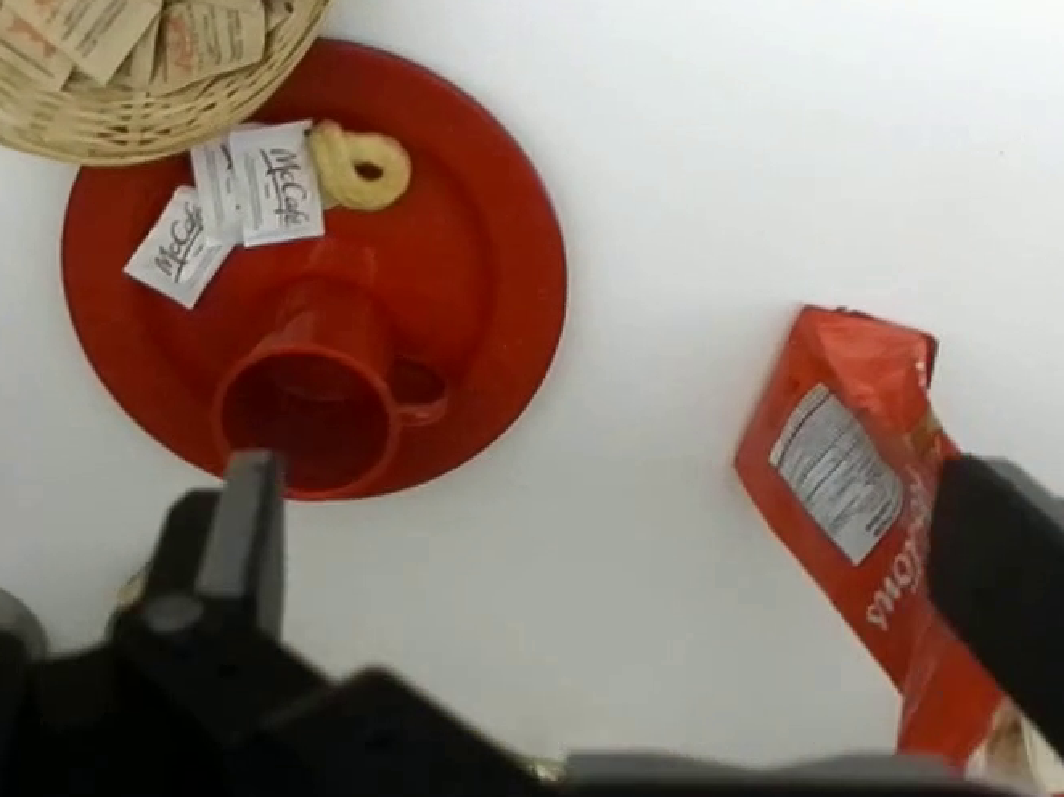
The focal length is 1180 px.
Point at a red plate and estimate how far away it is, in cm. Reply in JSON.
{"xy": [452, 254], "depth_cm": 61.1}
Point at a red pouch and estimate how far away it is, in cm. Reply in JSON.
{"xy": [846, 444], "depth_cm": 56.3}
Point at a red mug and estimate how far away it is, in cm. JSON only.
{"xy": [323, 396], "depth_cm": 61.3}
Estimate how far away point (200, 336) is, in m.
0.649
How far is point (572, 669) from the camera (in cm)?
75.0
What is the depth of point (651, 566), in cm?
70.3
